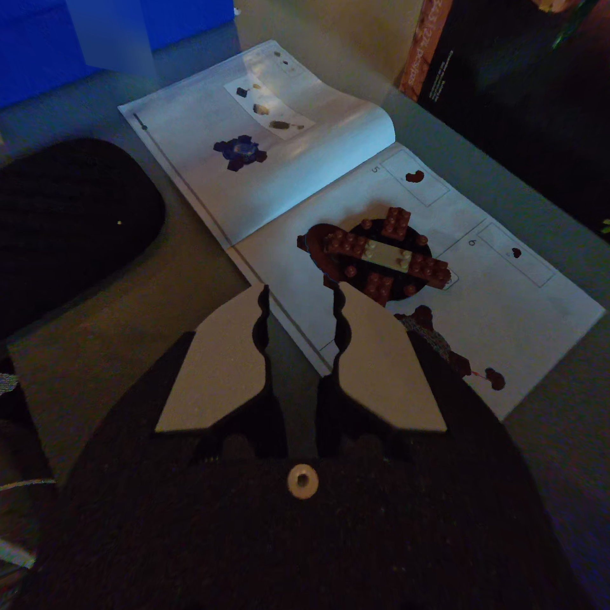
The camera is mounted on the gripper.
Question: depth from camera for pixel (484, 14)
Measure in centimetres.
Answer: 16.9 centimetres

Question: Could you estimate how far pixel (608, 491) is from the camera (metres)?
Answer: 0.136 metres

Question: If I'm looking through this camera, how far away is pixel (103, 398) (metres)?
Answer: 0.156 metres

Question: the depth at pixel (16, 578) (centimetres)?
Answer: 14.3 centimetres

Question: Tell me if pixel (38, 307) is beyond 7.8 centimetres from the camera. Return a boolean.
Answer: True

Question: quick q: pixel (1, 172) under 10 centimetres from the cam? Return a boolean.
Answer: False

